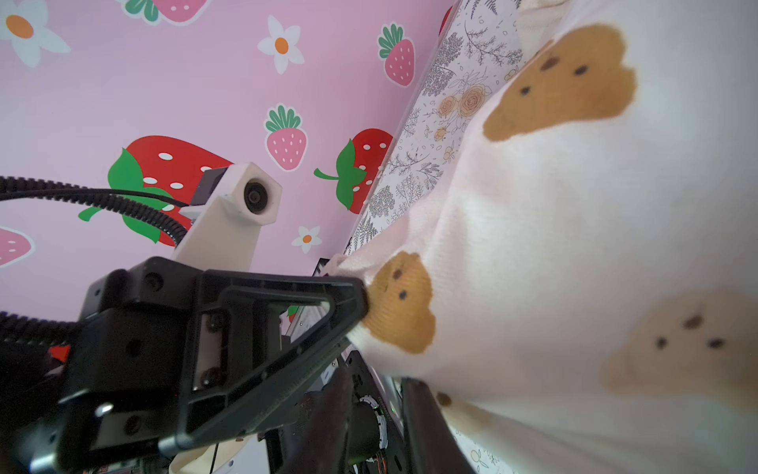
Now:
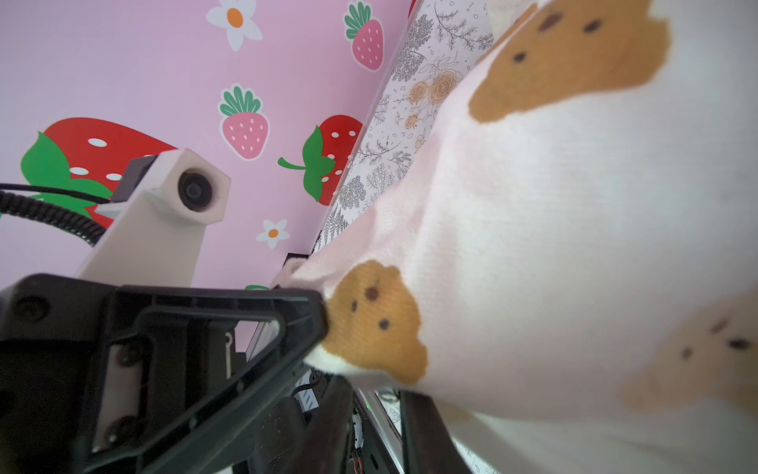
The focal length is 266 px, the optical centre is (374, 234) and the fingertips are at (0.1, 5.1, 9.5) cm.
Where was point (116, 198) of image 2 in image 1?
[195, 202]
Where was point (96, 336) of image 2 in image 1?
[191, 306]
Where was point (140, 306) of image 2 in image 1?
[221, 286]
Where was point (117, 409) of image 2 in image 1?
[207, 362]
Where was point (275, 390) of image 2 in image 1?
[324, 357]
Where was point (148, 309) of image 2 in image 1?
[228, 288]
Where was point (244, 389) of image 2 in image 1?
[302, 353]
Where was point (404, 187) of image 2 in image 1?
[432, 196]
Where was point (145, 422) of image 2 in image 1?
[227, 374]
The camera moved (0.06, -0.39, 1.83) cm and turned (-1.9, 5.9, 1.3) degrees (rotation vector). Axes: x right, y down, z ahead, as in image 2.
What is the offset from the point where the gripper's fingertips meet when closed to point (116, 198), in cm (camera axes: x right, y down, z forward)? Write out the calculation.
Match in image 1: (195, 202)
Lens distortion: small
Corrected for the turn = (195, 202) rotated by (1.9, -5.9, -1.3) degrees = (150, 195)
Disparity in x = 150 - 116 = 34 px
Pixels from centre = 150 - 374 = -224 px
Depth = (focal length * move right - pixels from centre * move ahead) / disparity = (266 * 0.06 - (-224) * 1.83) / 34 = (15.96 - (-409.92)) / 34 = 425.88 / 34 = 12.5 cm
Right of the camera = (x - centre x) * depth / focal length = (116 - 374) * 12.5 / 266 = -12.1 cm
Down from the camera = (y - centre y) * depth / focal length = (198 - 234) * 12.5 / 266 = -1.7 cm
From the fingertips = (right, down, depth) - fingertips = (-12.1, -1.7, 12.5) - (0.1, 5.1, 9.5) = (-12.2, -6.8, 3.0) cm
If I closed now, would that point be between the fingertips? no
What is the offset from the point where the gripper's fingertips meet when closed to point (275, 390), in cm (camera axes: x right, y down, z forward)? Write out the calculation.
Match in image 1: (324, 357)
Lens distortion: small
Corrected for the turn = (324, 357) rotated by (1.9, -5.9, -1.3) degrees = (299, 351)
Disparity in y = 351 - 390 = -39 px
Pixels from centre = 351 - 234 = 117 px
Depth = (focal length * move down - pixels from centre * move ahead) / disparity = (266 * (-0.39) - 117 * 1.83) / (-39) = (-103.74 - 214.11) / (-39) = -317.85 / (-39) = 8.2 cm
Right of the camera ≈ -3.0 cm
Down from the camera ≈ 4.5 cm
From the fingertips = (right, down, depth) - fingertips = (-3.0, 4.5, 8.2) - (0.1, 5.1, 9.5) = (-3.1, -0.6, -1.3) cm
If I closed now, would that point be between the fingertips? maybe
